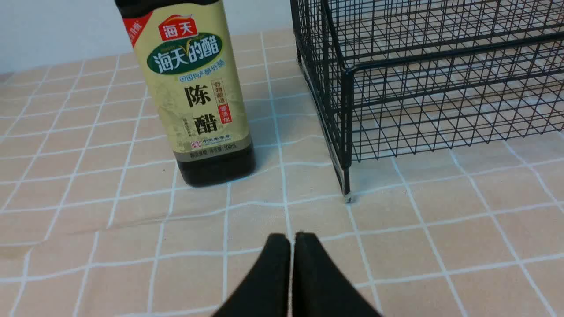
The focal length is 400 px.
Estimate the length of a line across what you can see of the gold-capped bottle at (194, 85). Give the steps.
True size: about 6.2 cm
Endpoints: (151, 95), (237, 76)
Size in the image = sqrt((237 - 151)^2 + (95 - 76)^2) = 88 px
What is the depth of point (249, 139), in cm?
33.2
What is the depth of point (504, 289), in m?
0.255
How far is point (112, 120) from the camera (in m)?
0.453
